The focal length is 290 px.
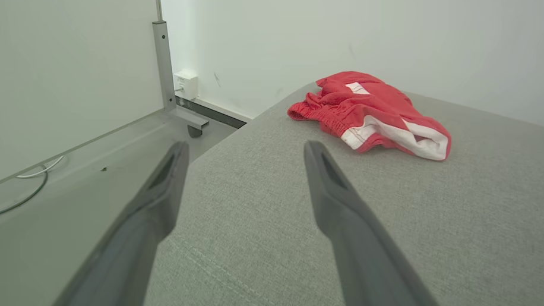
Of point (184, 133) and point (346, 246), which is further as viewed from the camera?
point (184, 133)

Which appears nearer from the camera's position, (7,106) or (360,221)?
(360,221)

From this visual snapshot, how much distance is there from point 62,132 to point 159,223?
0.82m

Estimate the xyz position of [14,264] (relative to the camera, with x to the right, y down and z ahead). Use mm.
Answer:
(-523, 230, 523)

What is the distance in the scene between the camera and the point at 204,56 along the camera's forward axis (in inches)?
39.70

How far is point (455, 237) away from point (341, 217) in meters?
0.24

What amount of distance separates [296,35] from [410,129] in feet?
1.82

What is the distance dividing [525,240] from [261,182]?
24.6 cm

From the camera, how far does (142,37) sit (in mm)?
815

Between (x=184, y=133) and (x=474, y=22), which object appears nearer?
(x=474, y=22)

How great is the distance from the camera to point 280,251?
257mm

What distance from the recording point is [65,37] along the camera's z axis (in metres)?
0.63

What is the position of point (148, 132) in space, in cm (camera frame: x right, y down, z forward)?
(-46.1, -7.8, 103.2)

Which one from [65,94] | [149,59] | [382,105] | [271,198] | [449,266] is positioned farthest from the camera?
[149,59]

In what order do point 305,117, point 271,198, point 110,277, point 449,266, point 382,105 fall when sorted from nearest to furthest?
point 110,277
point 449,266
point 271,198
point 382,105
point 305,117

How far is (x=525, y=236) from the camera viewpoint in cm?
27.0

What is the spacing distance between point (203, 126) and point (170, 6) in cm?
47.0

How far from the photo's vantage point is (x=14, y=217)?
62.5cm

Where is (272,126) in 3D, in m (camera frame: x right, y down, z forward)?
(0.000, -0.040, 0.430)

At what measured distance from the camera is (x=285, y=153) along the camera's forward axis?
1.190 ft

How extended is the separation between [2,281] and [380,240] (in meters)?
0.72

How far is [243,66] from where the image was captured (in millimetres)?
943

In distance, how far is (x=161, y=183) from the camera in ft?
0.27
